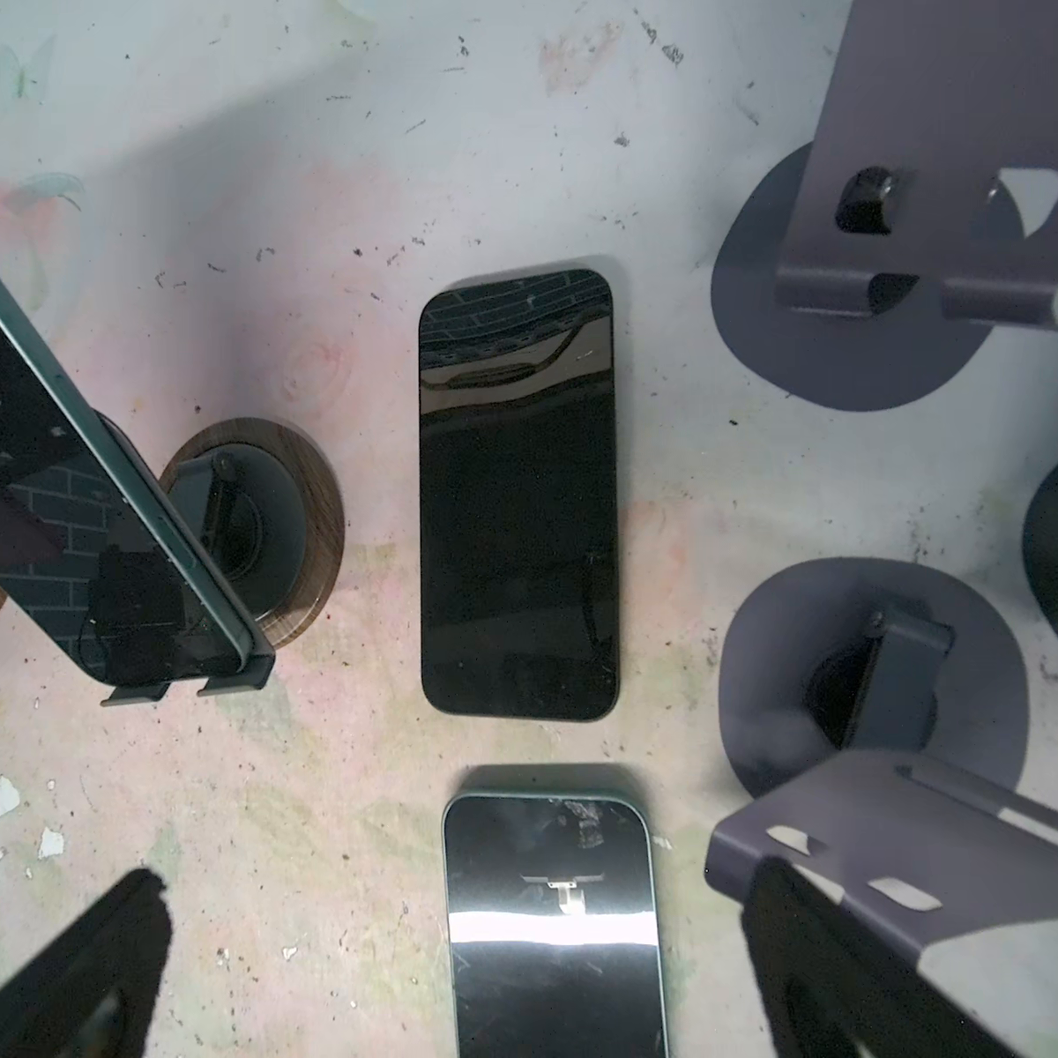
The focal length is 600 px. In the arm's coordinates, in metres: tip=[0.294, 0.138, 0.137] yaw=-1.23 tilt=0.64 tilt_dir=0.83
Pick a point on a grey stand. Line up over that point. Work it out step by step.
Grey stand: at (971, 90)
Spot straight below the gripper: (557, 734)
Offset right in the picture ~ 0.097 m
Offset up in the picture ~ 0.140 m
Picture right, in the arm's axes = (cos(yaw), sin(yaw)) = (cos(-1.23), sin(-1.23)) = (0.334, -0.942)
Picture up, in the arm's axes = (-sin(yaw), cos(yaw)) = (0.942, 0.334)
Move = offset right * picture right + offset up * picture up = 0.097 * (0.334, -0.942) + 0.140 * (0.942, 0.334) = (0.164, -0.045) m
Target = tip + move = (0.294, 0.138) + (0.164, -0.045) = (0.458, 0.093) m
Distance to move = sqrt(0.164**2 + (-0.045)**2) = 0.170 m
Lined up to begin with (within 0.02 m)? 0.170 >= 0.02, so no
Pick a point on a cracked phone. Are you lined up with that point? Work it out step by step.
Cracked phone: at (547, 861)
Spot straight below the gripper: (557, 734)
Offset right in the picture ~ -0.003 m
Offset up in the picture ~ -0.038 m
Picture right, in the arm's axes = (cos(yaw), sin(yaw)) = (cos(-1.23), sin(-1.23)) = (0.334, -0.942)
Picture up, in the arm's axes = (-sin(yaw), cos(yaw)) = (0.942, 0.334)
Move = offset right * picture right + offset up * picture up = -0.003 * (0.334, -0.942) + (-0.038) * (0.942, 0.334) = (-0.037, -0.010) m
Target = tip + move = (0.294, 0.138) + (-0.037, -0.010) = (0.257, 0.128) m
Distance to move = sqrt((-0.037)**2 + (-0.010)**2) = 0.038 m
Lined up (within 0.02 m)? 0.038 >= 0.02, so no
